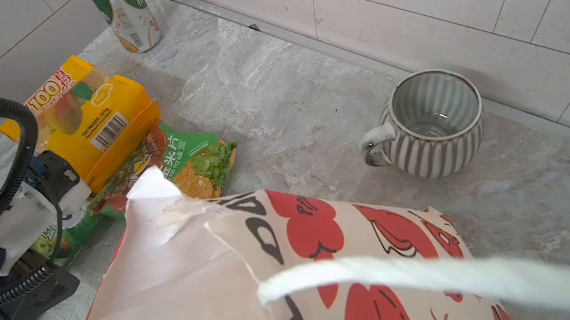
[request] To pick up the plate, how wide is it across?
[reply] I'd need a view that shows the plate, and this one doesn't.
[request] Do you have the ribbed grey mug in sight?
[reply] Yes.
